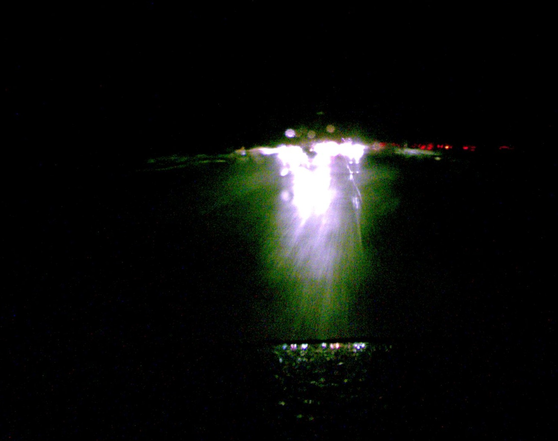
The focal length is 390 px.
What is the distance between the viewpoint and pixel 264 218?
946 centimetres

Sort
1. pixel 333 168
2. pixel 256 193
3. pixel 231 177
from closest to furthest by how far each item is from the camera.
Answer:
pixel 256 193
pixel 231 177
pixel 333 168

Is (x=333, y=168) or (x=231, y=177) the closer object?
(x=231, y=177)

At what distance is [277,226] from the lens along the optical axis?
8445 mm

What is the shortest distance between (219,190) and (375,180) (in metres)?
6.43

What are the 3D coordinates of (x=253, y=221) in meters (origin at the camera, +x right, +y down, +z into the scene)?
(-0.57, 0.02, 9.10)

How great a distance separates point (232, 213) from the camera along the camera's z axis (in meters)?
10.5

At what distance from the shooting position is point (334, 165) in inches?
1112

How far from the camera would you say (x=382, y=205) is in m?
10.1

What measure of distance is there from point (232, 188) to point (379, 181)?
606cm

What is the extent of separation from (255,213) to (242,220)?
2.93ft

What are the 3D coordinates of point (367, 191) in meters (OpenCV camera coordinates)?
(2.98, -0.94, 13.04)

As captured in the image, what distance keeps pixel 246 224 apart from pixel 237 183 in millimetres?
9927

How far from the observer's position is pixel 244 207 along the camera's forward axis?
436 inches

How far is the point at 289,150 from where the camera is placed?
225 feet

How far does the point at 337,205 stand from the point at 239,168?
64.9ft

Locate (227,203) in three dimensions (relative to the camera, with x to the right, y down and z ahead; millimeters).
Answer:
(-1517, -516, 12098)

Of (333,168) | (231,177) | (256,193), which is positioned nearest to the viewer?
(256,193)

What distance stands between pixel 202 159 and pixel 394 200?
126 feet

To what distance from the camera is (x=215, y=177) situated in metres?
22.4

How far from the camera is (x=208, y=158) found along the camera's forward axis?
49678 mm
